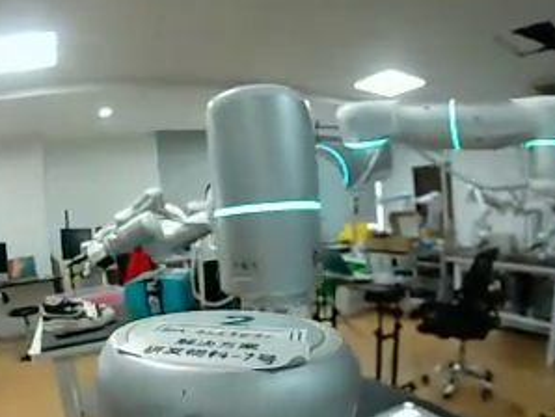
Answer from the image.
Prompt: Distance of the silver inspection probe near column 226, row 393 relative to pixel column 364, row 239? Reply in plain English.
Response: A straight line from pixel column 364, row 239 to the silver inspection probe near column 226, row 393 would be 15.8 feet long.

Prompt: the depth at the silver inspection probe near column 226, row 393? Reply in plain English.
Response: The depth of the silver inspection probe near column 226, row 393 is 0.2 feet.

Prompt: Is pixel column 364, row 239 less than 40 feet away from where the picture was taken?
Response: Yes.

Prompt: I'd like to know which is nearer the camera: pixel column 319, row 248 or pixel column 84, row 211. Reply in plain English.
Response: Of pixel column 319, row 248 and pixel column 84, row 211, the lower depth value goes to pixel column 319, row 248.

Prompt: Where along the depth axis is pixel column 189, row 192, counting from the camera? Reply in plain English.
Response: Looking through the camera, pixel column 189, row 192 is about 17.2 feet away.

